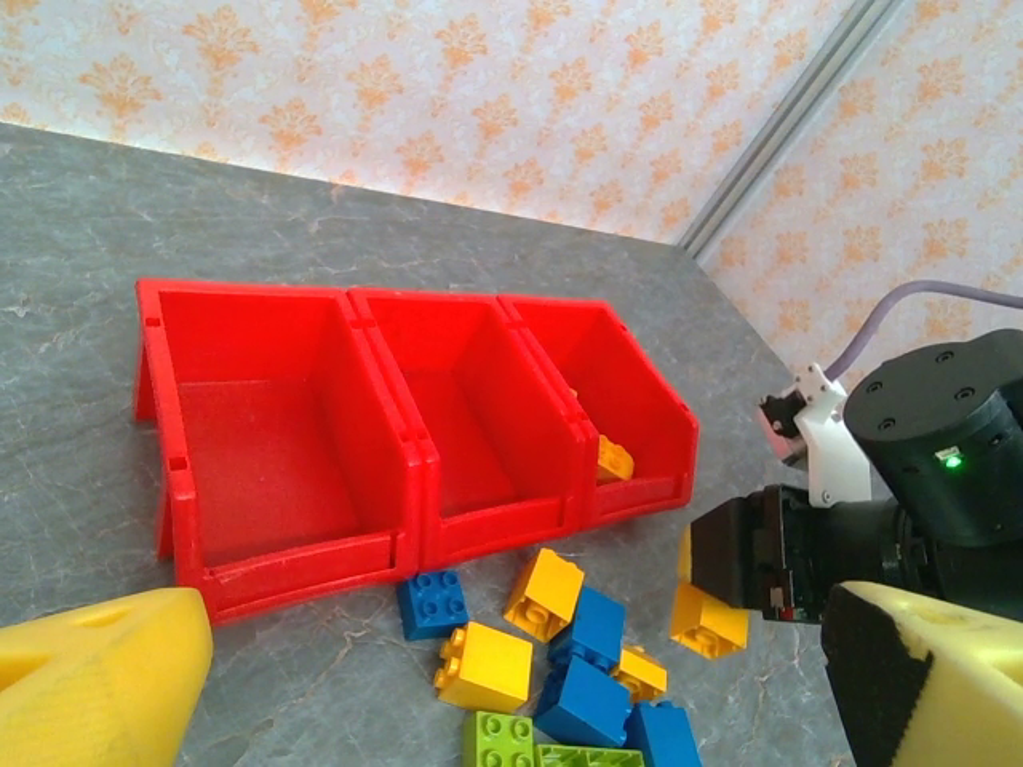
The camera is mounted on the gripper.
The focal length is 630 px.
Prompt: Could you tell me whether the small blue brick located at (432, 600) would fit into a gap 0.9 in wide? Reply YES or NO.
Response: NO.

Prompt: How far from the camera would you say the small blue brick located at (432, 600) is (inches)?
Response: It's 13.6 in away.

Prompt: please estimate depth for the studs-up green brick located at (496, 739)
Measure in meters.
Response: Roughly 0.312 m from the viewpoint.

